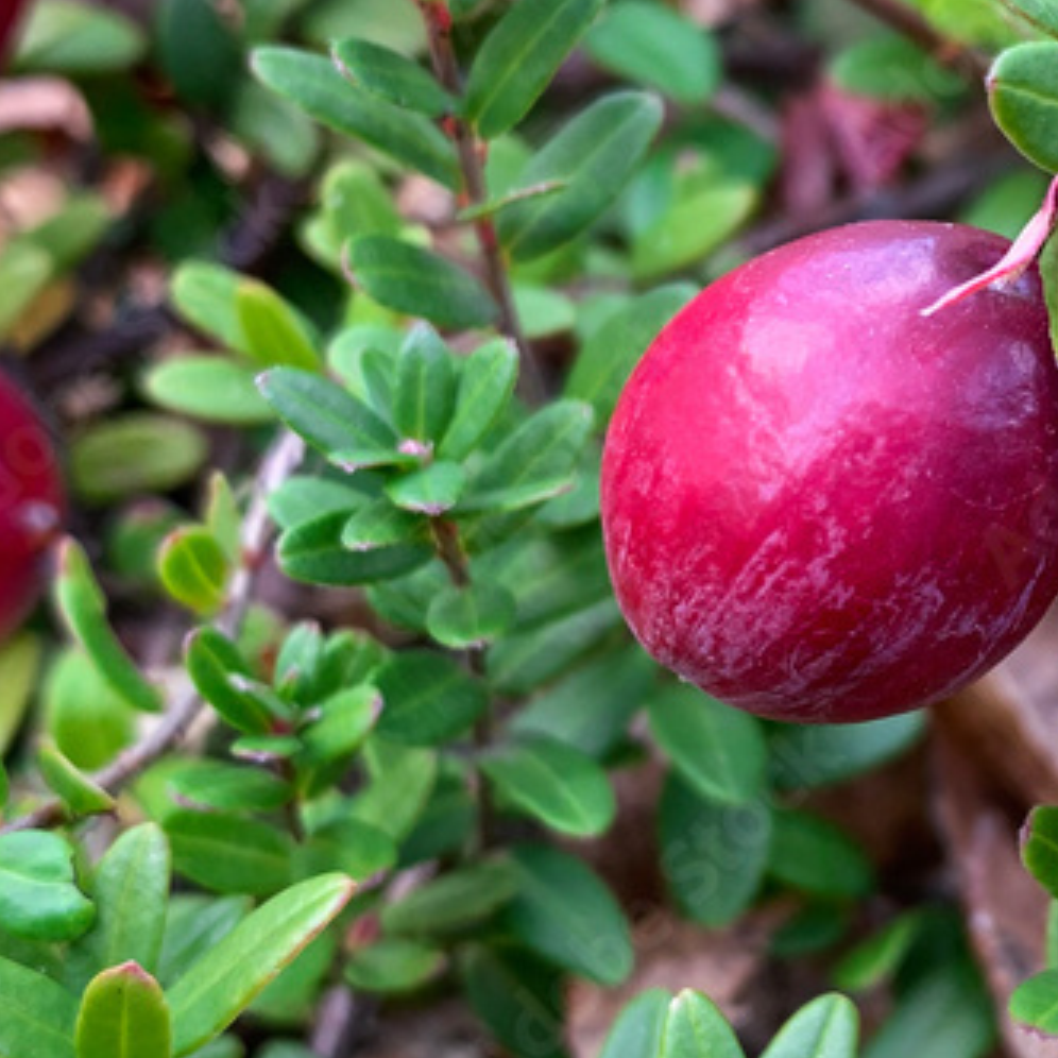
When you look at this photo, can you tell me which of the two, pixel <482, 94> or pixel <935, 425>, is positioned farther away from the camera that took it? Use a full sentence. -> Given pixel <482, 94> and pixel <935, 425>, the farther one from the lens is pixel <482, 94>.
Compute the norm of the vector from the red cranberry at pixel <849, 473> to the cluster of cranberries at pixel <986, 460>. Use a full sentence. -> As the crow flies, the red cranberry at pixel <849, 473> to the cluster of cranberries at pixel <986, 460> is 0.005 m.
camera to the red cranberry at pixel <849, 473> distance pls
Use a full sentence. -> The red cranberry at pixel <849, 473> lies at roughly 0.115 m from the camera.
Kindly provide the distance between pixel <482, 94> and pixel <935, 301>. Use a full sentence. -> A straight line from pixel <482, 94> to pixel <935, 301> would be 0.039 m long.
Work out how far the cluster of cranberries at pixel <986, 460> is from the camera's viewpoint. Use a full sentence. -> Along the camera's viewing axis, the cluster of cranberries at pixel <986, 460> is 0.116 m out.
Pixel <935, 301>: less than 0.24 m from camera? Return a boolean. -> true
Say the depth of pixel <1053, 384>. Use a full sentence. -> The estimated depth of pixel <1053, 384> from the camera is 0.118 m.
